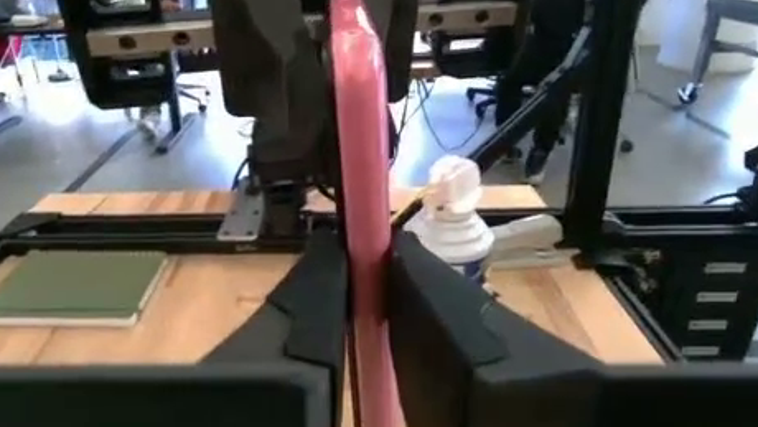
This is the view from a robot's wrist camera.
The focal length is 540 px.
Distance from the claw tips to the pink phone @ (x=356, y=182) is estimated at 2cm.
